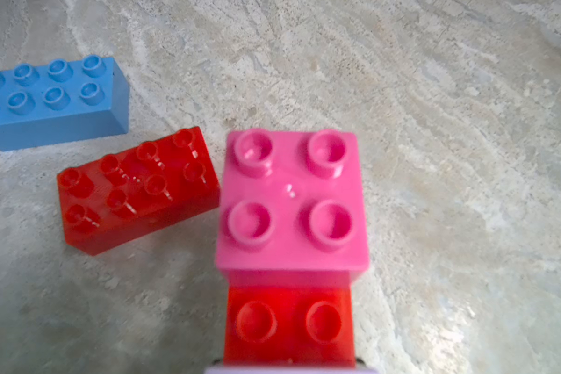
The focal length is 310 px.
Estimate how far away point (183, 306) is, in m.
0.131
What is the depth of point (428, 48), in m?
0.188
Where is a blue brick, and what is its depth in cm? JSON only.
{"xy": [58, 102], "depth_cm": 14.2}
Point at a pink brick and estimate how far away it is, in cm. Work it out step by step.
Position in the image: (307, 170)
Opposite edges: (220, 207), (364, 208)
Apparent size = sqrt((364 - 220)^2 + (208 - 207)^2) = 144 px
Real size ≈ 3.0 cm
Depth = focal length * real size / apparent size = 310 * 3.0 / 144 = 6.5 cm
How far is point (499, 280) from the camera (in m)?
0.137
